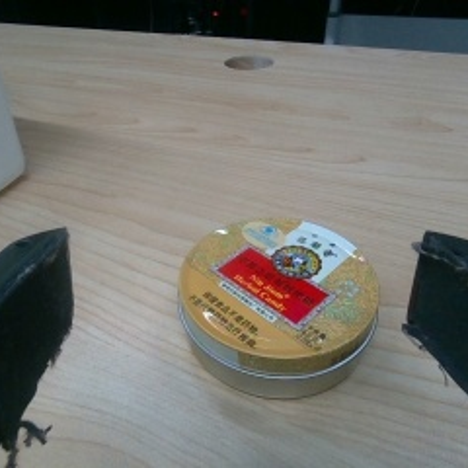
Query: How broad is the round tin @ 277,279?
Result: 7 centimeters
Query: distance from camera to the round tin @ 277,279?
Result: 15 centimeters
